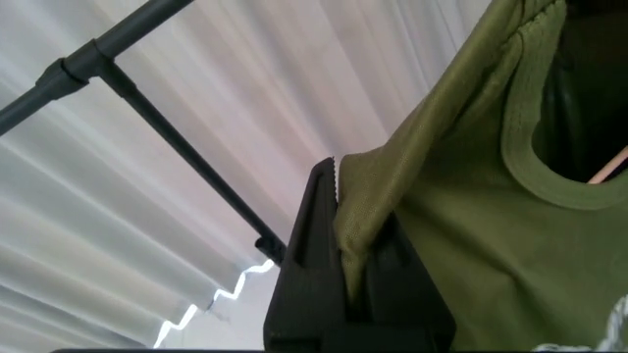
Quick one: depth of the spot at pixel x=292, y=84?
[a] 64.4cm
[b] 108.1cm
b
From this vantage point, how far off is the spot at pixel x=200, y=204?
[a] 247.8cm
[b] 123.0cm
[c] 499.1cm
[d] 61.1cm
b
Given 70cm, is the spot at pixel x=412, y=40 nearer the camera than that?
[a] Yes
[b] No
b
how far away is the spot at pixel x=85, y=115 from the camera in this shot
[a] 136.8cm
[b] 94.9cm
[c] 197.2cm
b
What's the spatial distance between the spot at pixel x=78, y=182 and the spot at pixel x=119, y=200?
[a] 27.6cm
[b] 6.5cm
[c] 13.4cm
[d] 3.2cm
c
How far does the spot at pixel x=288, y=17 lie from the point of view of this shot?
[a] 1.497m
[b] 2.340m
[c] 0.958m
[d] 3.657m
c
